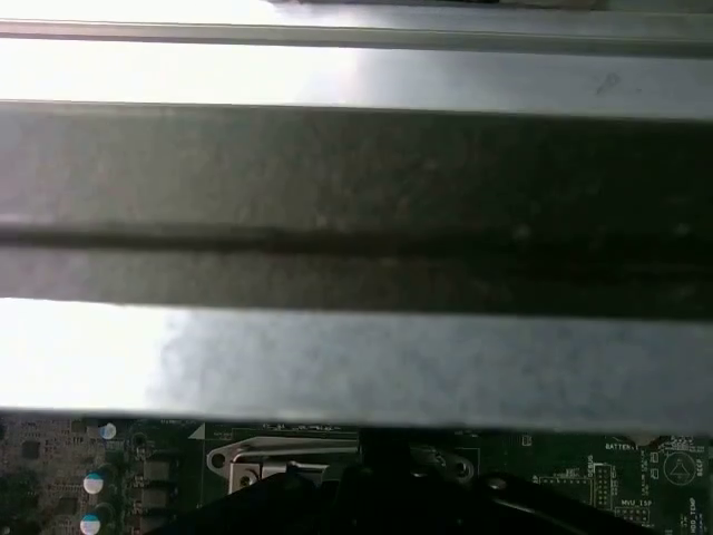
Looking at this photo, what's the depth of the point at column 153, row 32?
about 20.6 centimetres
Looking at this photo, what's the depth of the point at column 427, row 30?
about 20.6 centimetres
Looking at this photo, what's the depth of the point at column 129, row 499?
about 17.0 centimetres
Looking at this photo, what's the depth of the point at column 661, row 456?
about 17.0 centimetres
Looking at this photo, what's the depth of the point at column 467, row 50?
about 20.7 centimetres
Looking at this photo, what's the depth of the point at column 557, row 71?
about 20.5 centimetres
